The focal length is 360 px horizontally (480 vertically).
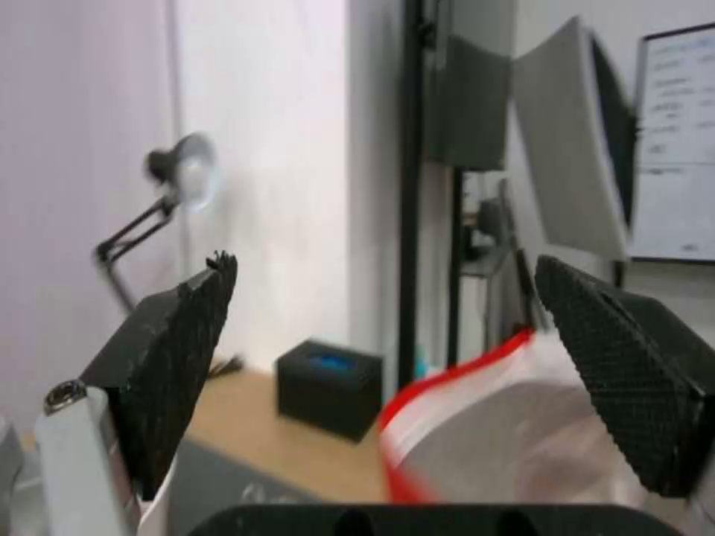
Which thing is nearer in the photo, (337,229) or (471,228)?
(337,229)

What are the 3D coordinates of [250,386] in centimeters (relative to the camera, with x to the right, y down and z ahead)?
(-26.4, 21.7, 87.3)

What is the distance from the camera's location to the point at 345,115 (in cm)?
75.0

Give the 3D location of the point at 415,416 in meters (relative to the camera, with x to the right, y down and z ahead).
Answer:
(0.035, 0.070, 0.225)

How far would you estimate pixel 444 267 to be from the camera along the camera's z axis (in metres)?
1.324

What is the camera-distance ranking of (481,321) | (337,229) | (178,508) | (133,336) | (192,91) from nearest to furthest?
(133,336), (178,508), (337,229), (192,91), (481,321)

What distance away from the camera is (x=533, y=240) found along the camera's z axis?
2617 millimetres

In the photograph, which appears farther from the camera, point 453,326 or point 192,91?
point 453,326

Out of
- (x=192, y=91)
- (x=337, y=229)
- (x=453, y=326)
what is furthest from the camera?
(x=453, y=326)

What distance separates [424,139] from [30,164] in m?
0.937

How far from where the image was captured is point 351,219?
2.595 ft

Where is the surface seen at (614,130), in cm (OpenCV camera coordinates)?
(97.2, -39.3, 137.0)

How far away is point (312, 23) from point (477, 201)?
193.3cm

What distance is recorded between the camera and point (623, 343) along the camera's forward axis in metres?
0.084

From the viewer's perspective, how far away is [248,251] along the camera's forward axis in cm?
92.2

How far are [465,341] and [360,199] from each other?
1.206 meters

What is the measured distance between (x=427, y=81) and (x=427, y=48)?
0.057 m

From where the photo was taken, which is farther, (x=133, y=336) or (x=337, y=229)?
(x=337, y=229)

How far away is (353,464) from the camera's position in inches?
25.06

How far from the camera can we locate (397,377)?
2.980 feet

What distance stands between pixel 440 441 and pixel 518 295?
2.662 m

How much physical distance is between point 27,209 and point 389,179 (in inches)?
34.97

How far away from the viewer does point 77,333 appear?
3.282ft
